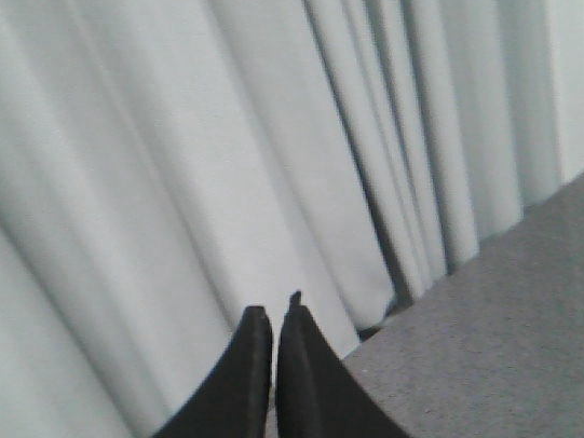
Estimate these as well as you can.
The distance between the camera and pixel (562, 108) comes out to 84.7 centimetres.
The picture puts pixel (364, 76) at a depth of 61.4 centimetres.
The estimated depth of pixel (320, 342) from the camera is 9.5 centimetres.
